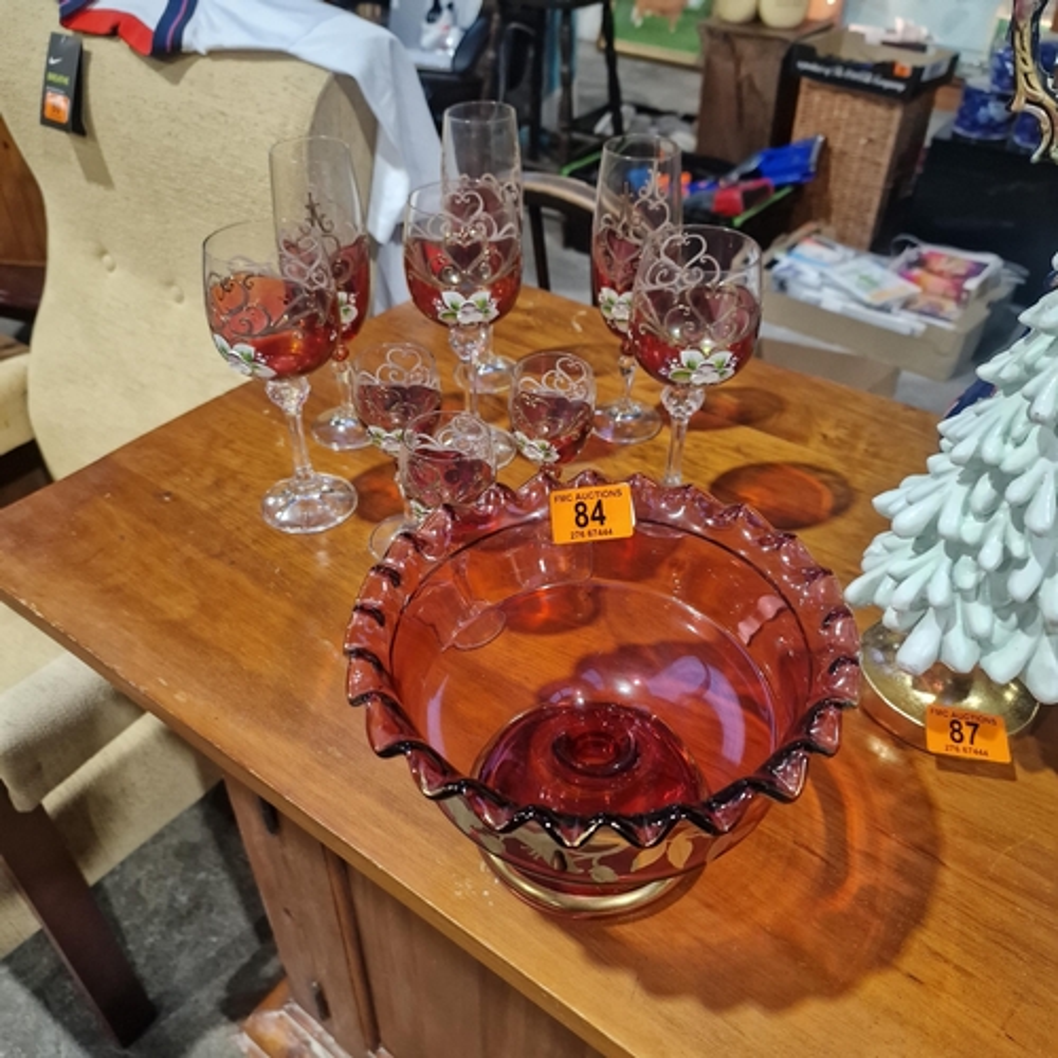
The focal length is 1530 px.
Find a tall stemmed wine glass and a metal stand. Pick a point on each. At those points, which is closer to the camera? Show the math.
Tall stemmed wine glass: at (278, 350), depth ≈ 89.3 cm
Metal stand: at (934, 690), depth ≈ 80.2 cm
Depths: 80.2 < 89.3
Closer to the camera: metal stand
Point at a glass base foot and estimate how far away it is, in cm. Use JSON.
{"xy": [574, 900], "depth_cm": 71.6}
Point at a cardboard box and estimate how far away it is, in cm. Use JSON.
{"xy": [889, 343], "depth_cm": 204.0}
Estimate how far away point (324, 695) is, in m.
0.81
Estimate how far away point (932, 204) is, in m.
2.32
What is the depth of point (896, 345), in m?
2.04
